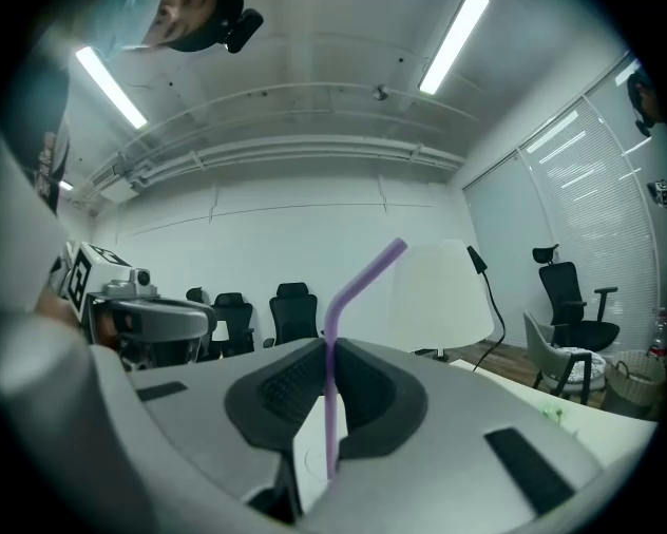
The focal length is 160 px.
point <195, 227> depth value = 1844 millimetres.
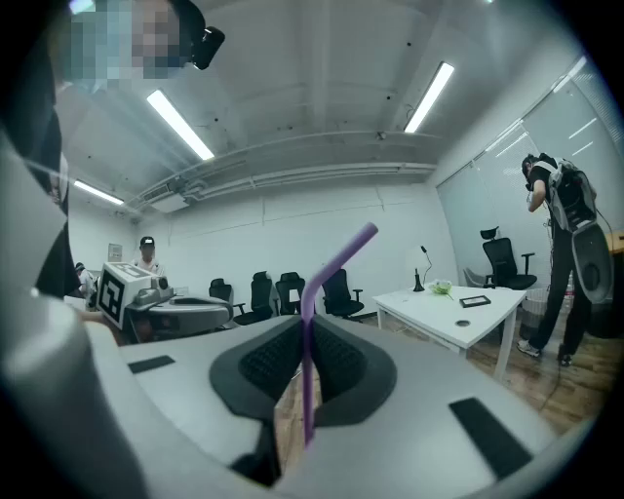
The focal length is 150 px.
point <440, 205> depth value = 2649 millimetres.
